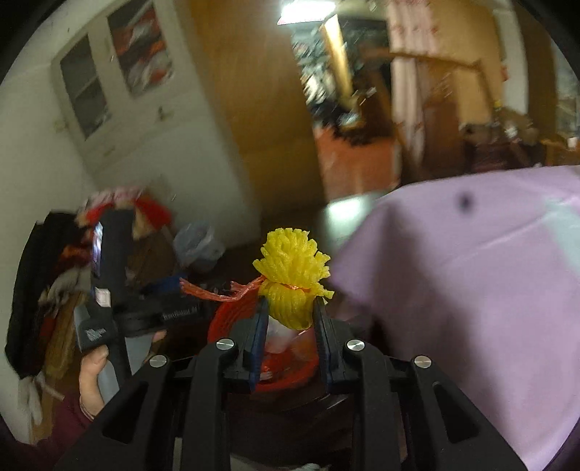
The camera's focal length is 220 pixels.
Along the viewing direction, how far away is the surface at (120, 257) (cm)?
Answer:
The surface at (120, 257) sits about 13.7 cm away.
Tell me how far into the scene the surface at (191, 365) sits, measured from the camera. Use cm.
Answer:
Approximately 6.9 cm.
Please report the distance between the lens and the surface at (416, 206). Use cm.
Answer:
That's 18.2 cm.
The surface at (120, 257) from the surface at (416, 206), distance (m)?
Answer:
Close to 0.259 m.
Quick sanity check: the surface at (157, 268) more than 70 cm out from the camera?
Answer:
Yes.
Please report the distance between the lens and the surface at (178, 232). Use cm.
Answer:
I'd say 123.0 cm.
